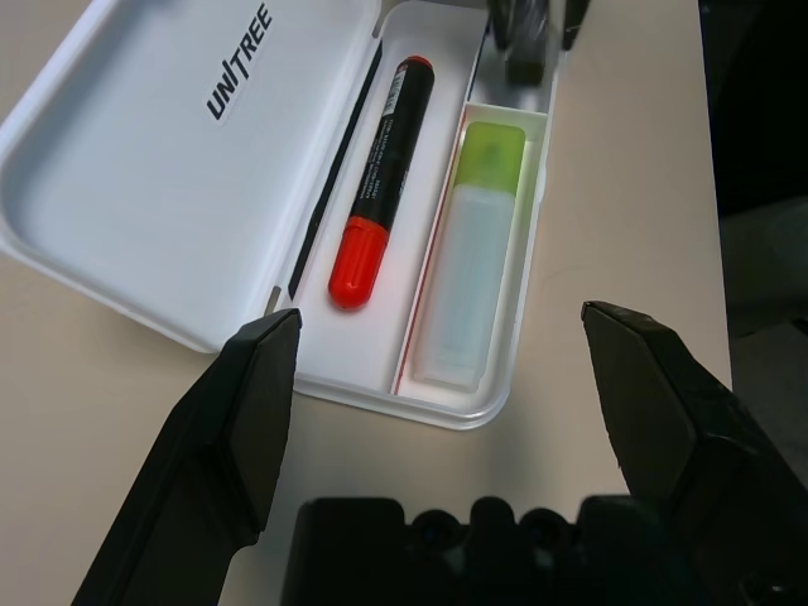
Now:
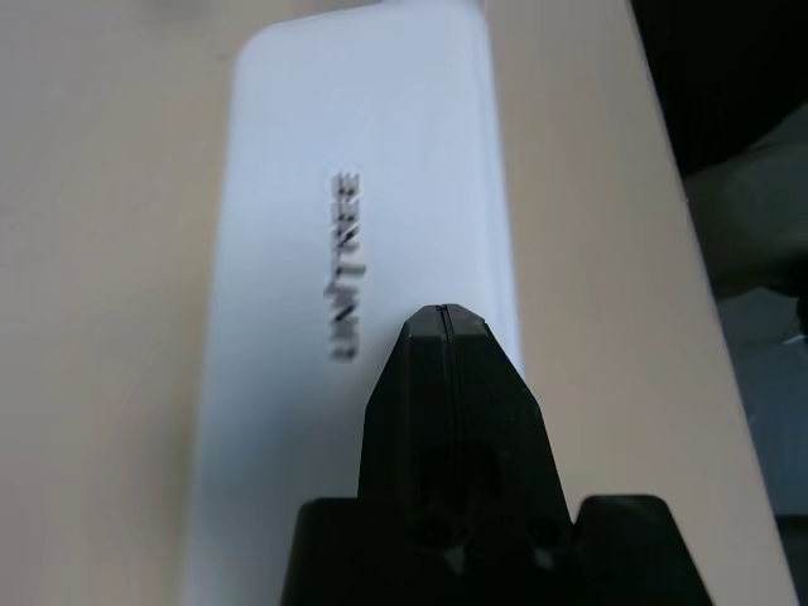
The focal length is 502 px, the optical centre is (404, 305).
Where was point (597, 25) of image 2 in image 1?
[657, 32]
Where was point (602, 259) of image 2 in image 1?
[622, 188]
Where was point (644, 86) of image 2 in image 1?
[686, 79]
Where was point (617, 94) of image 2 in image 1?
[663, 81]
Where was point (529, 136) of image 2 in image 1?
[583, 97]
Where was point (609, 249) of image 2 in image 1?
[629, 183]
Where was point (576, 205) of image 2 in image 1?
[609, 148]
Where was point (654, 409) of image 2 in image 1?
[640, 297]
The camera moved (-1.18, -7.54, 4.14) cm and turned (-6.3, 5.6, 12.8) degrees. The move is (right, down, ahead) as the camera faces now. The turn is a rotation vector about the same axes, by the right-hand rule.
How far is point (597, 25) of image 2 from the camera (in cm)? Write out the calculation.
In image 1: (657, 32)
Lens distortion: small
Corrected for the turn = (657, 32) rotated by (6.3, -5.6, -12.8) degrees = (541, -79)
Parallax in y = -79 - 25 = -104 px
Pixels from centre = -79 - 305 = -384 px
Depth = (focal length * move down - pixels from centre * move ahead) / parallax = (502 * (-7.54) - (-384) * 4.14) / (-104) = (-3785.08 - (-1589.76)) / (-104) = -2195.32 / (-104) = 21.1 cm
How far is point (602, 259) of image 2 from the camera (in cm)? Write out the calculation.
In image 1: (622, 188)
Lens distortion: small
Corrected for the turn = (622, 188) rotated by (6.3, -5.6, -12.8) degrees = (536, 93)
Parallax in y = 93 - 259 = -166 px
Pixels from centre = 93 - 305 = -212 px
Depth = (focal length * move down - pixels from centre * move ahead) / parallax = (502 * (-7.54) - (-212) * 4.14) / (-166) = (-3785.08 - (-877.68)) / (-166) = -2907.4 / (-166) = 17.5 cm
